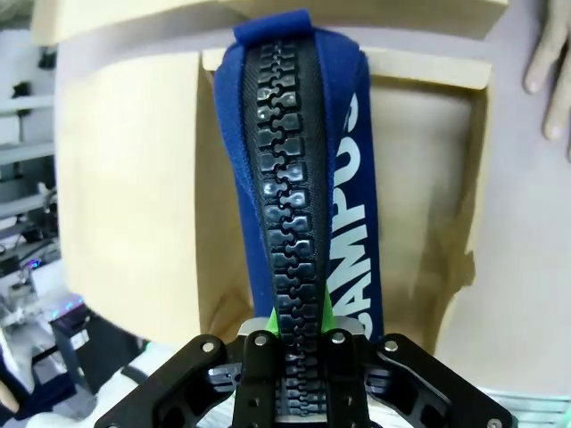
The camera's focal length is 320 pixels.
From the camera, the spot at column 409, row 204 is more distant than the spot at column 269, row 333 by 13.9 cm.
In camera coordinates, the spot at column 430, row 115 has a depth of 22.4 cm.
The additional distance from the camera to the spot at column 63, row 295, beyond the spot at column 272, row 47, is 159.7 cm.
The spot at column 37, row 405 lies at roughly 164.6 cm from the camera.
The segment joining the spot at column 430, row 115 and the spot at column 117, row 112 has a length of 24.9 cm.
